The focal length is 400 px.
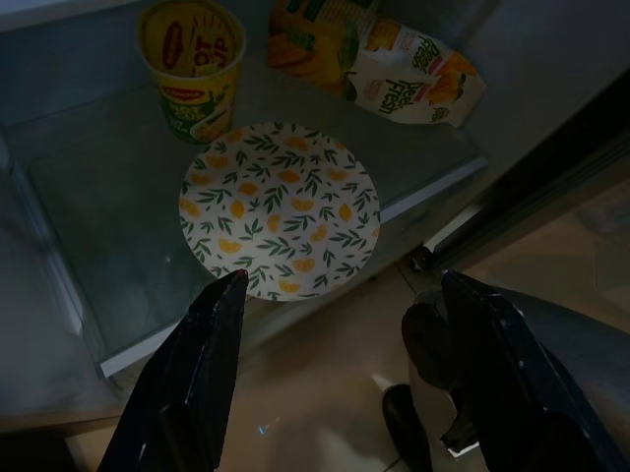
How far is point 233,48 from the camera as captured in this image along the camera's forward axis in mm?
240

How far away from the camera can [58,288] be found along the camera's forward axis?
0.778 feet

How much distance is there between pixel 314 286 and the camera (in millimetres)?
256

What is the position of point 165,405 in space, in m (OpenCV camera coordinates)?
(-0.025, 0.027, 0.064)

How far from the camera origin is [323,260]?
265 millimetres

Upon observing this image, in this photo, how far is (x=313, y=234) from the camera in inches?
10.64

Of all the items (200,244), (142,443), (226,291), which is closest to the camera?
(142,443)

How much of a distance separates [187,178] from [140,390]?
215mm

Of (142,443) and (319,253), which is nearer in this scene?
(142,443)

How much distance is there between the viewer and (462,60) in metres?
0.310

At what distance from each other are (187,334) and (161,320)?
0.190 m

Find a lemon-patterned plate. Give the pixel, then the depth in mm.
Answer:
[281, 208], 271 mm

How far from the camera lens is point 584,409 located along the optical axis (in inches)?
2.51

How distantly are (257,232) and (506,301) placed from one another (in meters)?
0.195

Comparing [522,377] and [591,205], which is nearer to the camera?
[522,377]

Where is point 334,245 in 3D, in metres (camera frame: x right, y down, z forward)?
(0.011, 0.005, 0.270)

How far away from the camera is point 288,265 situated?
0.259 meters

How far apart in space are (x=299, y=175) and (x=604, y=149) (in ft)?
0.668
